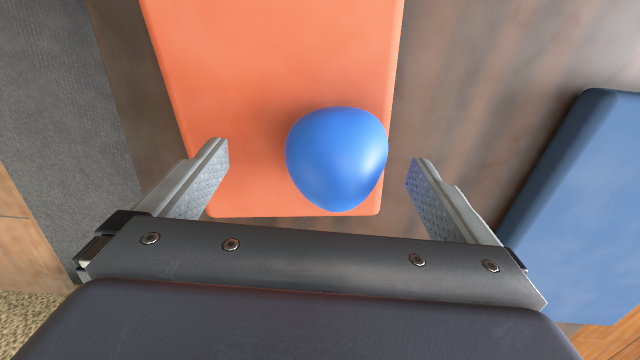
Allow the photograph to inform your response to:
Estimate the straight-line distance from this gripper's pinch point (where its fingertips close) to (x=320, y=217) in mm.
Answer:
117

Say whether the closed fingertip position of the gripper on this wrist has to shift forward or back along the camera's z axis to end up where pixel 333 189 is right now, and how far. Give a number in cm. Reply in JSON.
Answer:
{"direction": "back", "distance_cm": 2.0}

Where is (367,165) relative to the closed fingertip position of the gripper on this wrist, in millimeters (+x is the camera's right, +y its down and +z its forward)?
(26, 3, -22)

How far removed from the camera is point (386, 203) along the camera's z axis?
0.851 ft

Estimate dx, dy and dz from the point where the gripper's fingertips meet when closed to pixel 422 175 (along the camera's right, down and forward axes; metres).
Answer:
(0.056, 0.008, -0.019)

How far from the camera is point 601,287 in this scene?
11.02 inches

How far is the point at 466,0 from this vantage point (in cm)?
17.3

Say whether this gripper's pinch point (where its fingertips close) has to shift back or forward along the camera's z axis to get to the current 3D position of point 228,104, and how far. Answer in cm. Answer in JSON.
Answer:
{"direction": "forward", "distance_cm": 2.2}

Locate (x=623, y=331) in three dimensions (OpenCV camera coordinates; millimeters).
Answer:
(1287, 642, 1122)

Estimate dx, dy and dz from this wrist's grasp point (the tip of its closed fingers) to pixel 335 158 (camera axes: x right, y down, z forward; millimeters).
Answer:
(8, 0, -25)

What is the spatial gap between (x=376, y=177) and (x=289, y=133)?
5.7cm

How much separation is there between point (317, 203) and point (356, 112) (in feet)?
0.190

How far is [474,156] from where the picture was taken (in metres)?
0.232

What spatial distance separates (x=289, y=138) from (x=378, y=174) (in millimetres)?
55

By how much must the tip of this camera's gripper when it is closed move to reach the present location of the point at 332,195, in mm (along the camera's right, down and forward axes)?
(7, 19, -18)

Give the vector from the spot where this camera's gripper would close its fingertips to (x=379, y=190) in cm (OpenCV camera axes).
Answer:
(5.0, 2.0, 6.0)

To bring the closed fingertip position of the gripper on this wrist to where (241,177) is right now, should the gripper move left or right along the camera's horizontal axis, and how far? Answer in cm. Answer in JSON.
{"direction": "left", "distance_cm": 6.4}

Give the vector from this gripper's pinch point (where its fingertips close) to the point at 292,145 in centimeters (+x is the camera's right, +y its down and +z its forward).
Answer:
(-1.5, -0.9, -1.4)

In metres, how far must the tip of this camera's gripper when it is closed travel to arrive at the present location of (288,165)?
0.020

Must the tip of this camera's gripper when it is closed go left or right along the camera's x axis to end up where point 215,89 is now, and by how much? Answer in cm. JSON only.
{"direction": "left", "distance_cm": 7.1}
